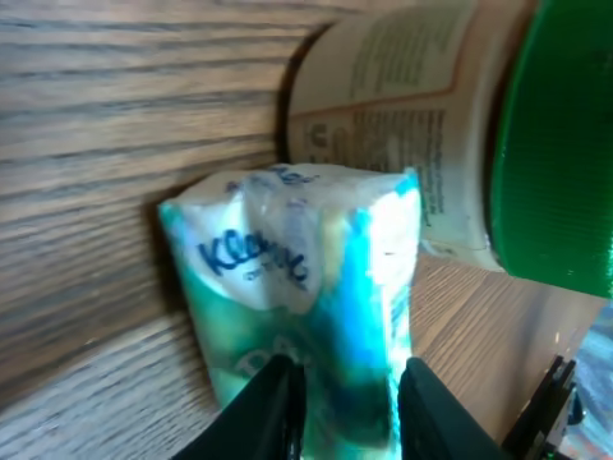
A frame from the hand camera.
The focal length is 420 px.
1. Would turning the camera left swing it away from or toward the green lid at <588, 128>?
Away from
2. In a mirrored, selfie-style preview of this shot, which way from the small Kleenex tissue pack at <300, 268> is the green lid at <588, 128>: right or left?
Left
